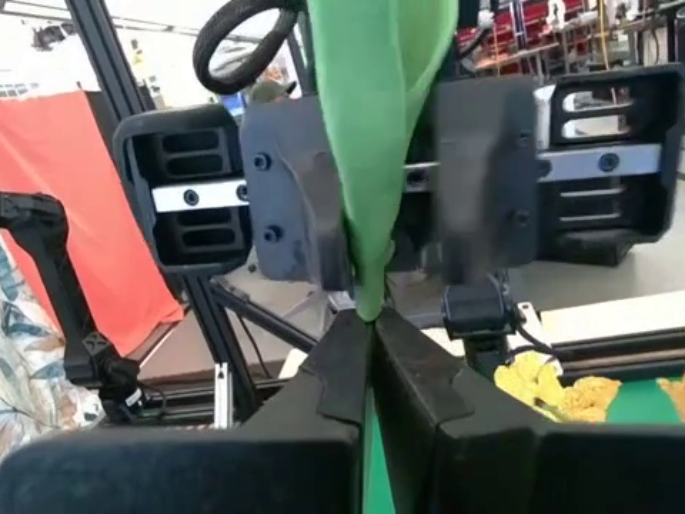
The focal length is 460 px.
[request] I want the one farther from the camera, point 83,361 or the green leafy stem @ 361,279. Tell me briefly.
[reply] Point 83,361, by depth.
[request] How far is point 191,159 from me, looking through this camera? Tell me briefly.
[reply] Its depth is about 0.152 meters.
[request] how far away is point 94,206 from the camera in this shot
Tell me briefly.
[reply] 2.823 meters or so.
[request] Tell me the distance from the viewpoint to point 356,154. Tell me briefly.
[reply] I'd estimate 0.092 meters.
